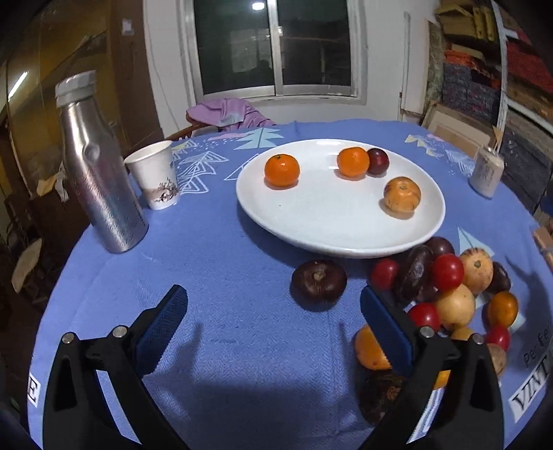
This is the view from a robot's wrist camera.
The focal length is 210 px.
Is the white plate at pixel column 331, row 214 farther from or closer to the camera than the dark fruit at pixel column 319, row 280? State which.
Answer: farther
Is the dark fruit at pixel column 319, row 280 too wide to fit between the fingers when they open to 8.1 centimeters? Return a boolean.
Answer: false
